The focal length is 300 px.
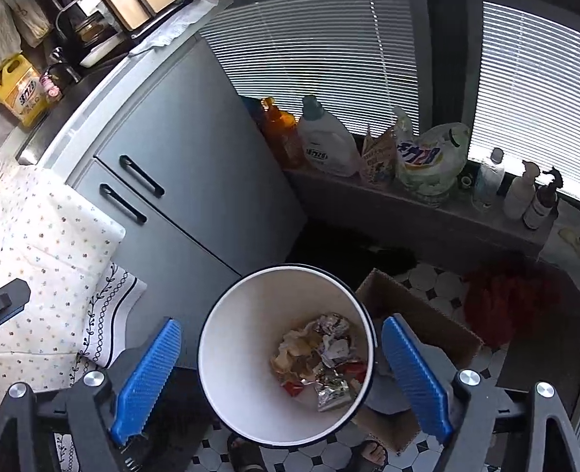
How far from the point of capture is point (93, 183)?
0.417 meters

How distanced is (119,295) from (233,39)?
67.3 centimetres

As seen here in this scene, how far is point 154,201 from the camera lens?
54.2 cm

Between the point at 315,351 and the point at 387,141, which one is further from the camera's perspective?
the point at 387,141

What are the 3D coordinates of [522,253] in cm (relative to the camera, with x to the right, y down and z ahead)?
(63.3, 4.7, 62.7)

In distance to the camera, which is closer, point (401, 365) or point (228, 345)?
point (401, 365)

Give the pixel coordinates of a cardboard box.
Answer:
[421, 331]

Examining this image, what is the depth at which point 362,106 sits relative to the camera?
2.252 ft

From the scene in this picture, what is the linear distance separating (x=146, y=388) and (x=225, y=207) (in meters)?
0.676

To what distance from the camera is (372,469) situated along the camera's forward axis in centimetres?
70.3

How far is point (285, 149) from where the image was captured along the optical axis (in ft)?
2.716

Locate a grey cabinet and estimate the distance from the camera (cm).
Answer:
(193, 190), 62.2 cm

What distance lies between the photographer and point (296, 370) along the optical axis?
0.539 m

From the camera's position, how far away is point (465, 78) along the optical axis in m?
0.460

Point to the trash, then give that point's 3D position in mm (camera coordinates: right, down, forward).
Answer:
(322, 362), at (63, 240, 532)

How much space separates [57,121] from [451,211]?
3.539 ft

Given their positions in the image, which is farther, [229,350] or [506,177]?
[506,177]

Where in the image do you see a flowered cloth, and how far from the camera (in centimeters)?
[37, 253], 33.1 centimeters

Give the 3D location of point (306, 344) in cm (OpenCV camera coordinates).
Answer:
(3.4, 21.1, 55.6)

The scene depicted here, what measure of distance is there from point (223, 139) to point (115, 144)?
0.883 ft

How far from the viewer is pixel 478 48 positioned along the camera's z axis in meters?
0.385
